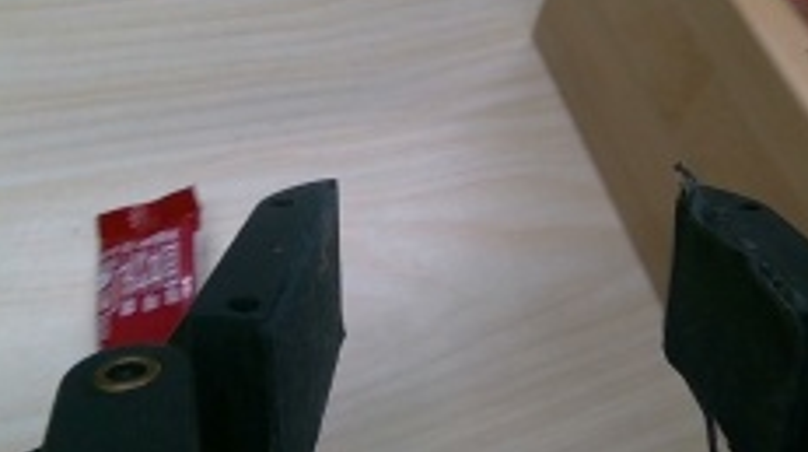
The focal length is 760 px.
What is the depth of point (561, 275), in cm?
19.9
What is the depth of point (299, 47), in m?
0.23
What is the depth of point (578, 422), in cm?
17.9
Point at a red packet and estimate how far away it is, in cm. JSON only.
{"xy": [141, 264], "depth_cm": 17.5}
